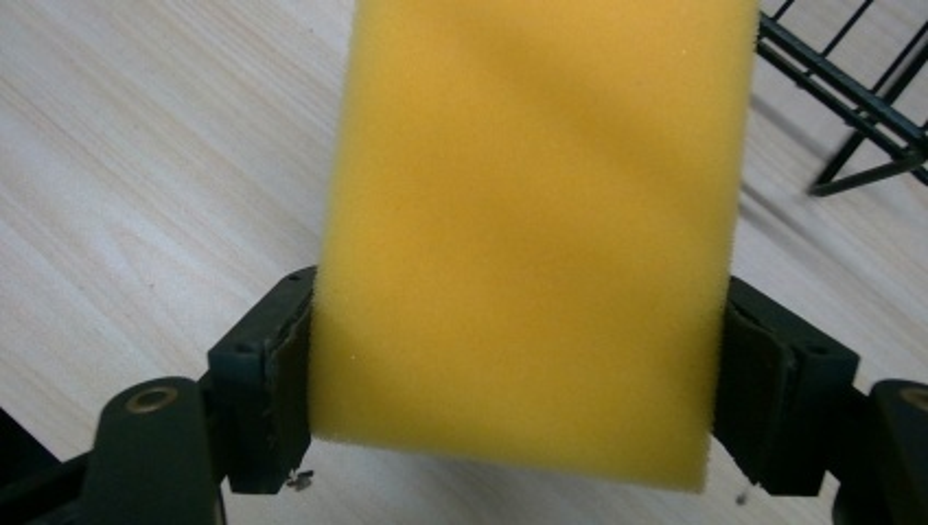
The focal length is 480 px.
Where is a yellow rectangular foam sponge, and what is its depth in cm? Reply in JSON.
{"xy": [526, 243], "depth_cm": 7.6}
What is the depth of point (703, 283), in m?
0.076
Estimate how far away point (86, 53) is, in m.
0.172
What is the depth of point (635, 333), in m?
0.076
